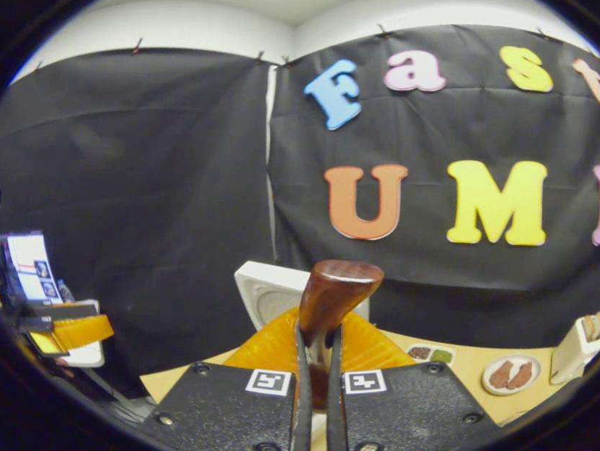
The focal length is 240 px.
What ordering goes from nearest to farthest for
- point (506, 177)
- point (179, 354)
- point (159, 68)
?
1. point (506, 177)
2. point (159, 68)
3. point (179, 354)

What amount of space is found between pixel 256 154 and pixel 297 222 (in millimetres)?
374

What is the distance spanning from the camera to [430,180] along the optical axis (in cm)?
66.9

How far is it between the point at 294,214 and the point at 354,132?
44.9 cm

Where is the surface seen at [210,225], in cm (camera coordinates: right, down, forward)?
(-38.4, 0.5, 95.6)

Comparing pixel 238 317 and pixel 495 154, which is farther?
pixel 238 317

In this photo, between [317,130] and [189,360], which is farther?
[189,360]

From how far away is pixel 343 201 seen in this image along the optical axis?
0.868 m

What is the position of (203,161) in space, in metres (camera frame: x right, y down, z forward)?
(-0.425, -0.309, 0.918)

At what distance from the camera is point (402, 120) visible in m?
0.694

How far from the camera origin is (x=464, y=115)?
0.552 m

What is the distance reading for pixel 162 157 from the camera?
0.866 metres

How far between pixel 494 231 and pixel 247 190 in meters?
0.947

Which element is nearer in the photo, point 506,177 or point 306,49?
point 506,177

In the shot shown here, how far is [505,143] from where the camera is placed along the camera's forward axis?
18.86 inches

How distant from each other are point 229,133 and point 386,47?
81.8 cm

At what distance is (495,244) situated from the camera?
0.542 metres

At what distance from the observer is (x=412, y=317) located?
2.369ft

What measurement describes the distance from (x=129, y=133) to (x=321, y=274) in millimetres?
1133

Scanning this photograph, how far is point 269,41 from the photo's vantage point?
101.6 cm

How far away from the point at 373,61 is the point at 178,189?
1.047 metres

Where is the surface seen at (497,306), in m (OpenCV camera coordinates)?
(0.647, 0.318, 0.518)

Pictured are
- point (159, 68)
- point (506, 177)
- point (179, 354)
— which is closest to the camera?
point (506, 177)
